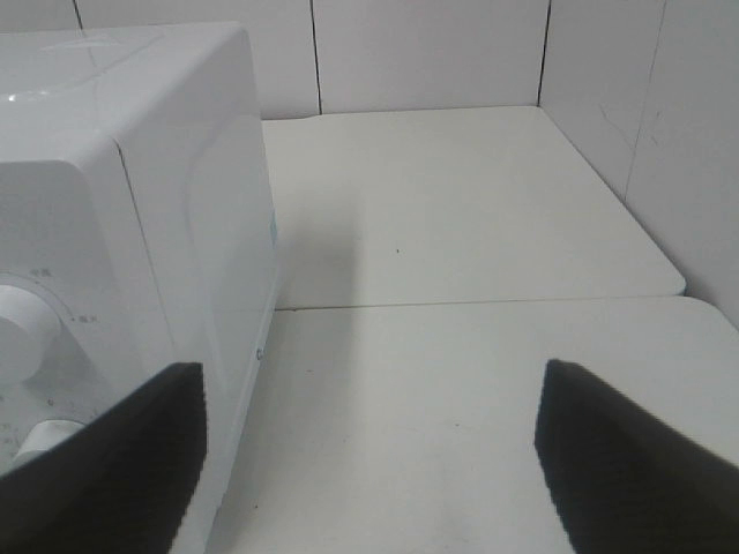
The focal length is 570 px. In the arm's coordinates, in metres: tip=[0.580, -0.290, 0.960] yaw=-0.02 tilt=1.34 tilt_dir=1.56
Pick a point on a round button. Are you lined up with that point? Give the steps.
Round button: at (29, 322)
Where the gripper would land if lowered vertically: below the picture
Offset right in the picture ≈ -0.130 m
Offset up in the picture ≈ 0.090 m
Picture right, in the arm's axes = (cos(yaw), sin(yaw)) = (cos(-0.02), sin(-0.02)) = (1.000, -0.020)
Picture up, in the arm's axes = (-sin(yaw), cos(yaw)) = (0.020, 1.000)
Move = offset right · picture right + offset up · picture up = -0.130 · (1.000, -0.020) + 0.090 · (0.020, 1.000) = (-0.128, 0.093) m
Target = tip + move = (0.580, -0.290) + (-0.128, 0.093) = (0.452, -0.197) m
Length of the move = √((-0.128)² + 0.093²) = 0.158 m
Lined up (within 0.02 m)? 0.158 ≥ 0.02, so no
